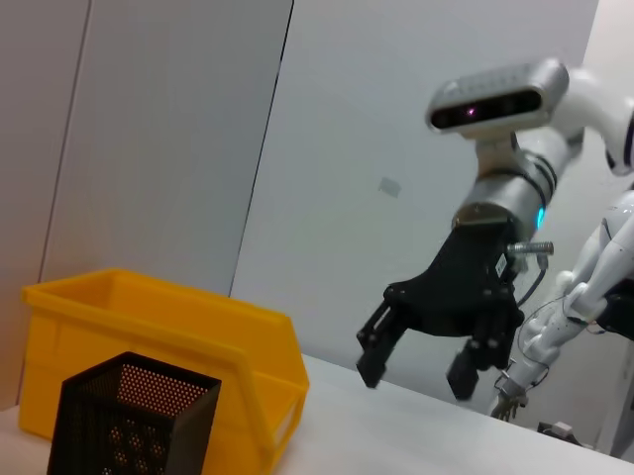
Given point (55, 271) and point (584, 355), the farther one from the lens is point (584, 355).
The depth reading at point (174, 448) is 34.5 cm.
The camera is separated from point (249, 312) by 57.4 cm.
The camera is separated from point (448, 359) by 85.4 cm.
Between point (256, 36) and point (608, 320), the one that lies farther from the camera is point (608, 320).
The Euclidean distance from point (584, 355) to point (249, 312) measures 211.3 cm.
